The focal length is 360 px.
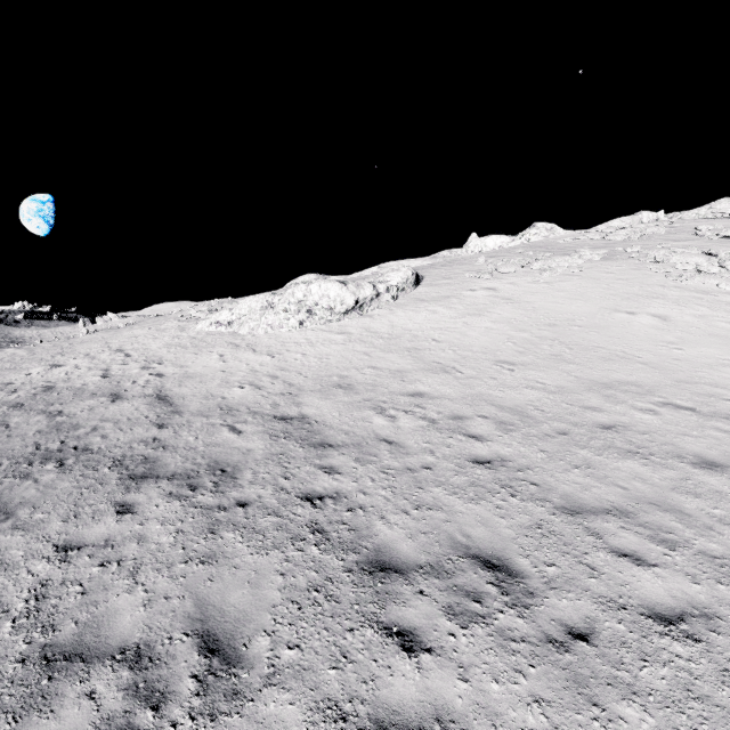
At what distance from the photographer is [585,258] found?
2575 centimetres

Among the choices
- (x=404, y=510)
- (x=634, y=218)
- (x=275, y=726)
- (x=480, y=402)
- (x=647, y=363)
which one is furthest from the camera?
(x=634, y=218)

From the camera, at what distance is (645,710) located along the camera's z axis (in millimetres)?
4012

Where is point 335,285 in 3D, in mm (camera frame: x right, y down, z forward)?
(-1696, -4622, 21281)

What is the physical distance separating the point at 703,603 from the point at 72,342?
34036 mm

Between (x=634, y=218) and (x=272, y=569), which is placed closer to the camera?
(x=272, y=569)

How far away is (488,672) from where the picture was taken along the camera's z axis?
14.3 ft

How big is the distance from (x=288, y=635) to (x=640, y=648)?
14.8ft

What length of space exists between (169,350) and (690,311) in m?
26.8

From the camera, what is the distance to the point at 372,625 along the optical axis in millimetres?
4867

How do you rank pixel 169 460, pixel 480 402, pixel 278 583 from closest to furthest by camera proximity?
pixel 278 583
pixel 169 460
pixel 480 402

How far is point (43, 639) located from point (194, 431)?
241 inches

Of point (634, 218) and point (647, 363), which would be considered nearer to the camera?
point (647, 363)

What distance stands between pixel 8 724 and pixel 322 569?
3.63 meters

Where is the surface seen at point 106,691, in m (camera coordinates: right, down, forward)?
(-2.90, 3.67, 4.09)

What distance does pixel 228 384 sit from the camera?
14484 mm

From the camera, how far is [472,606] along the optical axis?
5.19 meters

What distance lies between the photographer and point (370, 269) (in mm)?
35969

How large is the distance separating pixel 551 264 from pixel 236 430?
23747 mm

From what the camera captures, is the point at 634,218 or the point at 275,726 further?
the point at 634,218

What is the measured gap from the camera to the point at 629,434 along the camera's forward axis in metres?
9.73

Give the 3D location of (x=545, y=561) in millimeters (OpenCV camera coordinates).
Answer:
(2947, 3207, 5949)

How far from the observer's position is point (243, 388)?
45.9ft
